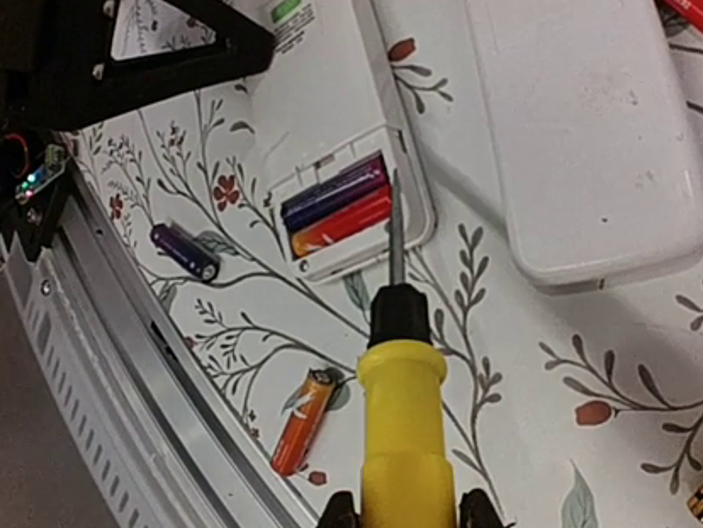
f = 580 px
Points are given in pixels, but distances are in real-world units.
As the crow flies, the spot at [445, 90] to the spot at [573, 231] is 6.9 cm.
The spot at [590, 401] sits 14.8 cm from the camera.
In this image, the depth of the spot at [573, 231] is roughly 13.6 cm.
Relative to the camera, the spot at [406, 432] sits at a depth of 10.0 cm.
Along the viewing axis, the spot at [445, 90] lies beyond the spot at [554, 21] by 4.0 cm.
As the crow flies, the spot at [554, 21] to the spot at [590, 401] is 10.5 cm.
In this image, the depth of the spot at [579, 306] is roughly 15.1 cm.
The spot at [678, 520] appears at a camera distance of 13.0 cm.
